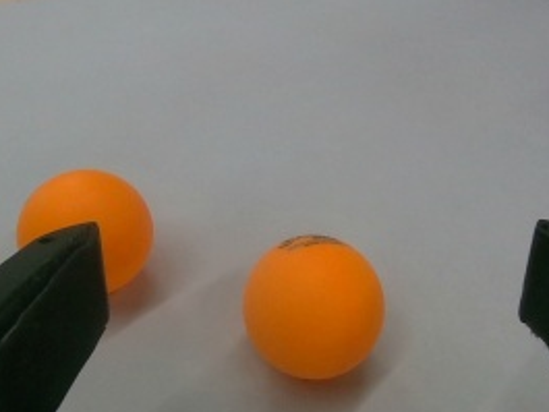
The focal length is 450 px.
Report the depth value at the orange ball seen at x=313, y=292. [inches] Close to 4.5 in.
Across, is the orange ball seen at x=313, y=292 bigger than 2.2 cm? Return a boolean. True
